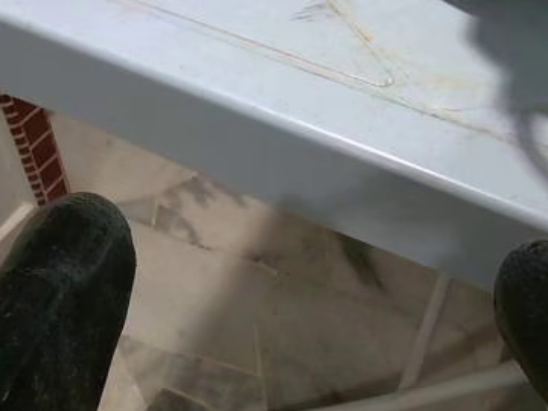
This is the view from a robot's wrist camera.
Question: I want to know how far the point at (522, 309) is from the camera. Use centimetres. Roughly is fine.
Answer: About 10 centimetres.

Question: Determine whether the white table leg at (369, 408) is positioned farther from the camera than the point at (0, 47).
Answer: Yes.

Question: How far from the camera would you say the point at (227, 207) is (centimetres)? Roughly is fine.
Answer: About 106 centimetres.

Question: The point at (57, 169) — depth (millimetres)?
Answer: About 946 millimetres.

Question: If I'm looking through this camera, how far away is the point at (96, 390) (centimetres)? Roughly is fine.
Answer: About 8 centimetres.

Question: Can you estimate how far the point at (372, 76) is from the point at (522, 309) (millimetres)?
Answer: About 135 millimetres.

